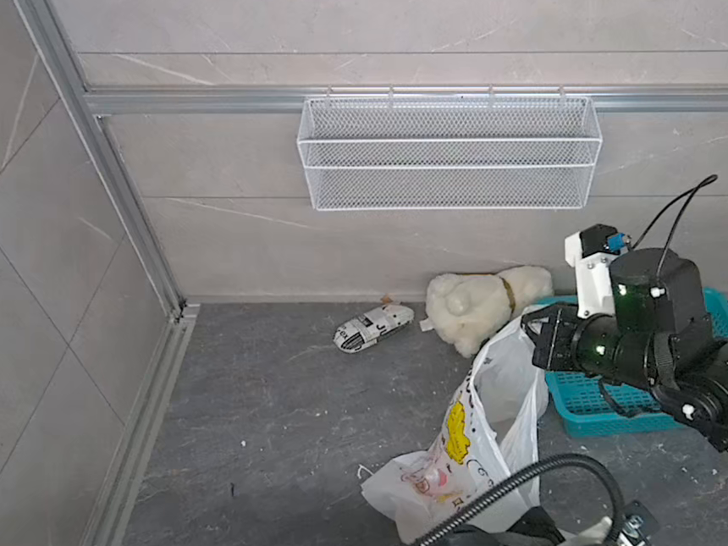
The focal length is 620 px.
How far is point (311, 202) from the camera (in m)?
0.951
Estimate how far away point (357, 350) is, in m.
1.133
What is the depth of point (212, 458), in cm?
101.0
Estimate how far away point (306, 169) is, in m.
0.903
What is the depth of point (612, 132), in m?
0.981
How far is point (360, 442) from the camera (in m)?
1.034
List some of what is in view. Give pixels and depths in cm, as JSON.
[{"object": "small white toy car", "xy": [363, 331], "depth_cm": 113.7}, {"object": "white plush bear toy", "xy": [465, 310], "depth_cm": 106.4}, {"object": "white wire mesh basket", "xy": [543, 159], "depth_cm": 90.3}]
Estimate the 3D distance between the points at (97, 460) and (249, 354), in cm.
30.5
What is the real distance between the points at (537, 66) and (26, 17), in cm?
70.5
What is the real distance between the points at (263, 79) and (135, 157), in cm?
27.8
